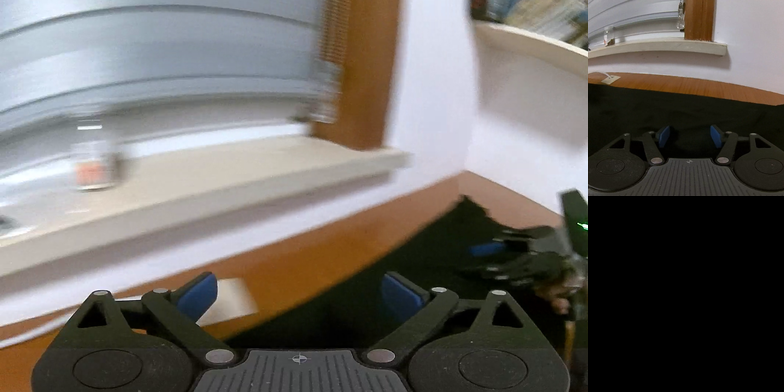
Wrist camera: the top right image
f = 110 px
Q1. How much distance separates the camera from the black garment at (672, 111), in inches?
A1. The depth of the black garment at (672, 111) is 8.0 inches.

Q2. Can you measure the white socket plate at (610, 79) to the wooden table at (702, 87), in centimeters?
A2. Going straight from the white socket plate at (610, 79) to the wooden table at (702, 87) covers 31.1 centimeters.

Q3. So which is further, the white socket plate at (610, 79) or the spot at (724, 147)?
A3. Between the white socket plate at (610, 79) and the spot at (724, 147), the object deeper in the scene is the white socket plate at (610, 79).

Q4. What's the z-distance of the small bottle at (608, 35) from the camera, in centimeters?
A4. The small bottle at (608, 35) is at a depth of 32.7 centimeters.

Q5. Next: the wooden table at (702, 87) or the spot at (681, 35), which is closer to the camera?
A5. Depth-wise, of the wooden table at (702, 87) and the spot at (681, 35), the nearer is the wooden table at (702, 87).

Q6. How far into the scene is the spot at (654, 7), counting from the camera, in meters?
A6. The camera is separated from the spot at (654, 7) by 0.290 meters.

